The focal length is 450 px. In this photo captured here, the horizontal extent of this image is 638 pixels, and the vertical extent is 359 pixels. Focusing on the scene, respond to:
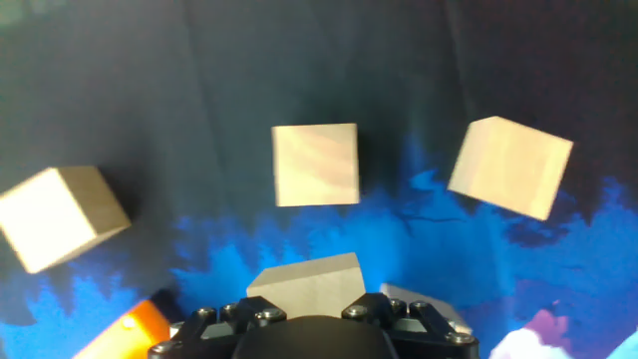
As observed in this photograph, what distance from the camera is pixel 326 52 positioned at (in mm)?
378

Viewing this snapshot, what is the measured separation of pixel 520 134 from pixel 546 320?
17.3 centimetres

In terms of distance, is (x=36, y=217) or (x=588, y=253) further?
(x=588, y=253)

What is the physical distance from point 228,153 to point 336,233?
0.377 feet

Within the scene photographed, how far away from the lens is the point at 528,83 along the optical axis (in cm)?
37.5

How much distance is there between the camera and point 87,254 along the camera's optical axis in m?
0.390

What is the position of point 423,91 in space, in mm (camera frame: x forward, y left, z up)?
(378, -85, 70)

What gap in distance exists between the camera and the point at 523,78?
0.375 metres

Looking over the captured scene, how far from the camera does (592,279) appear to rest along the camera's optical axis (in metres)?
0.382

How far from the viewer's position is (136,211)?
15.26 inches

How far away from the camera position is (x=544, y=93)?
375 mm

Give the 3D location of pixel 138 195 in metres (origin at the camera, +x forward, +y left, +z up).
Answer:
(0.387, 0.158, -0.018)

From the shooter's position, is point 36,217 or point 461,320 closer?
point 36,217

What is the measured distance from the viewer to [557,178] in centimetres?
32.3

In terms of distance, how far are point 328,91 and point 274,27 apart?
0.229ft

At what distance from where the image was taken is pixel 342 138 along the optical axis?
32.2 cm

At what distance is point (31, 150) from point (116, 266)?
12.3 centimetres

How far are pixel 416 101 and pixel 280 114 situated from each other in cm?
11.5

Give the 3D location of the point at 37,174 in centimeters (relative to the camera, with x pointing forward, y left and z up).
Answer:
(38.8, 24.4, 0.1)

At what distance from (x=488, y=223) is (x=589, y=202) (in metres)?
0.085
